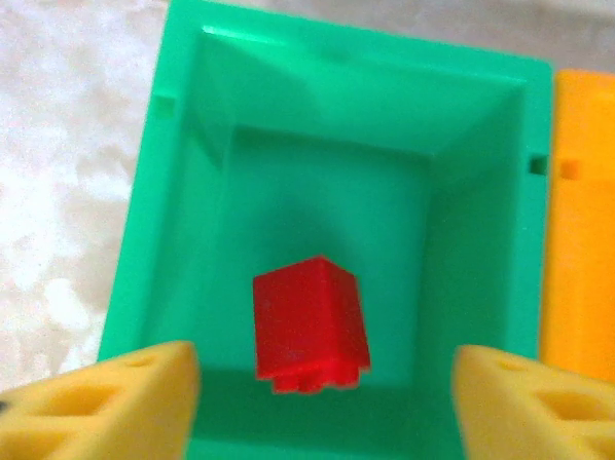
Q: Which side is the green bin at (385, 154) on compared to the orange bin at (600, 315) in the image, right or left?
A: Left
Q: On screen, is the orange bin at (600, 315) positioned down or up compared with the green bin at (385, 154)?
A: Down
